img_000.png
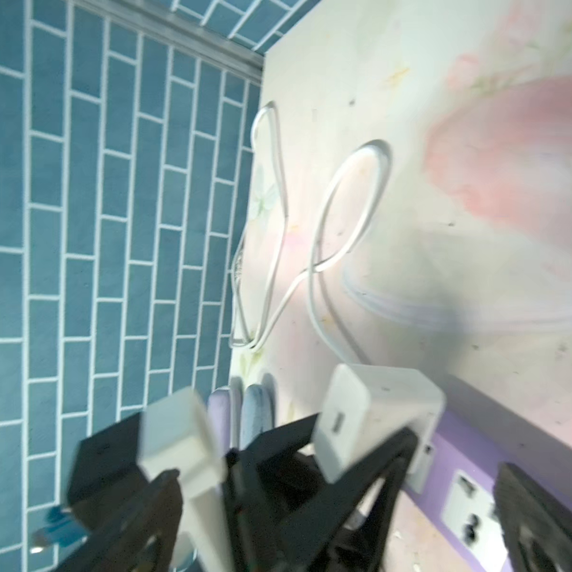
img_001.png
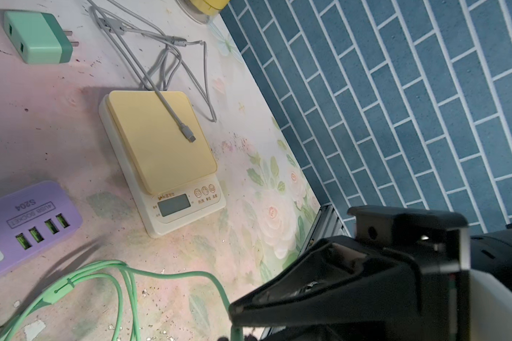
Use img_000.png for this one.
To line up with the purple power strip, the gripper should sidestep right.
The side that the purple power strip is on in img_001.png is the left.
